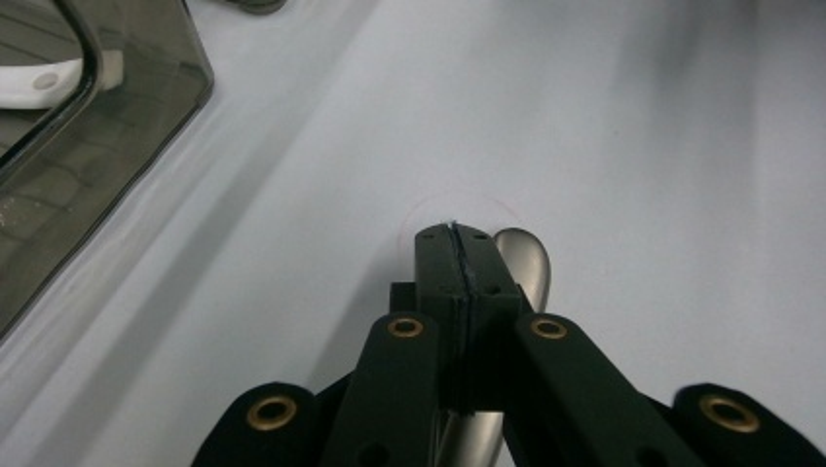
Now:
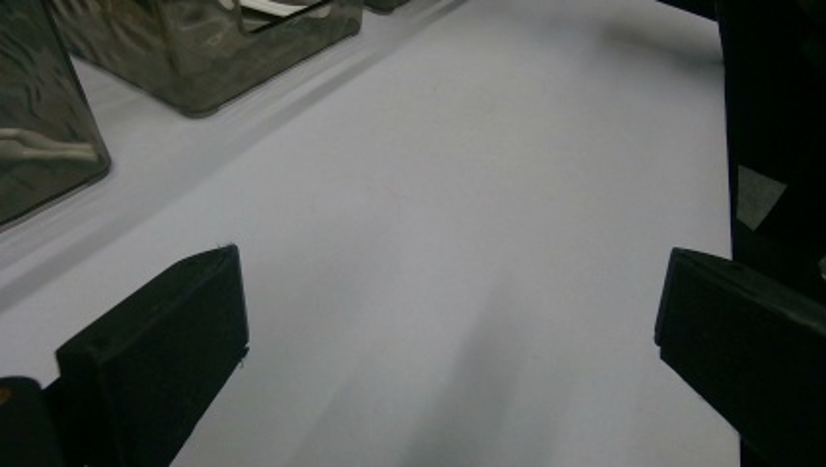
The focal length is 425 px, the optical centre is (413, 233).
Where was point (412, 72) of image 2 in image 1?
[341, 197]
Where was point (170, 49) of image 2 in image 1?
out of view
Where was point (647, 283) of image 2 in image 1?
out of view
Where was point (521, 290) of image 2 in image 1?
out of view
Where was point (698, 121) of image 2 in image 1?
out of view
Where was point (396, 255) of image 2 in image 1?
out of view
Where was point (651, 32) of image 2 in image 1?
out of view
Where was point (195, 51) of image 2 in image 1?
out of view
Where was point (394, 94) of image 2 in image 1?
[307, 294]
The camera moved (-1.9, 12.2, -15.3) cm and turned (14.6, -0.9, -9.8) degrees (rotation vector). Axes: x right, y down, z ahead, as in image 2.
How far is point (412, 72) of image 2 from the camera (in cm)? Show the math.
Same point in image 1: (341, 197)
Lens distortion: small
With the camera's turn undone = (341, 197) rotated by (-14.6, 0.9, 9.8) degrees = (345, 294)
Shift in y = 294 - 72 = 222 px
Pixels from centre = 294 - 233 = 61 px
Depth = (focal length × move down - pixels from centre × move ahead) / shift = (425 × 12.2 - 61 × (-15.3)) / 222 = (5185 - (-933.3)) / 222 = 6118.3 / 222 = 27.6 cm
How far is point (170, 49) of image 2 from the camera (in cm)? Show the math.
Same point in image 1: out of view, so can't triangulate
Estimated depth ≈ 18.4 cm
